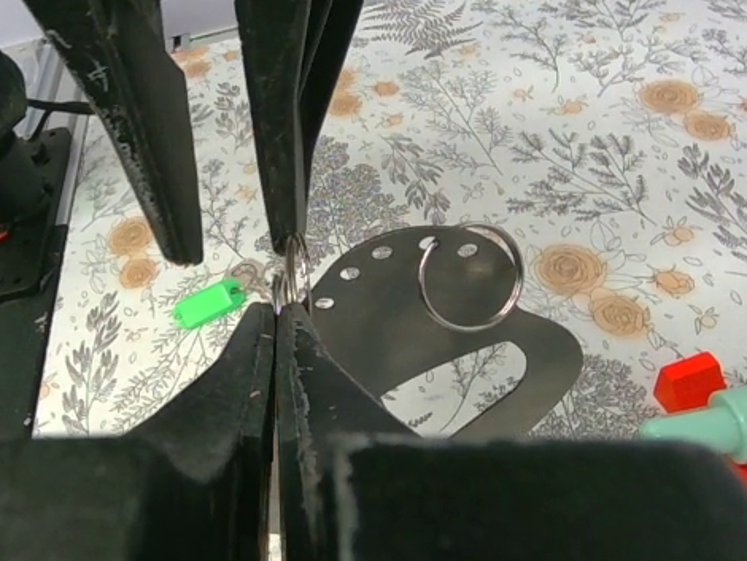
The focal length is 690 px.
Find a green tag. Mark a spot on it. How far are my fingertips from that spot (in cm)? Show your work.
Where the fingertips would meet: pixel (276, 316), depth ≈ 14.9 cm
Green tag: pixel (220, 299), depth ≈ 44.8 cm
Forward = object depth − fingertip depth = 44.8 − 14.9 = 29.9 cm
Right of the fingertips ≈ -3.8 cm
Down from the fingertips ≈ 2.6 cm
Total distance = √(forward² + right² + down²) = √(29.9² + (-3.8)² + 2.6²) = 30.3 cm
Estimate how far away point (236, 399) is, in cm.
9.1
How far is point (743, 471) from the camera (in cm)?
29.8
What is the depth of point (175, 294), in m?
0.47
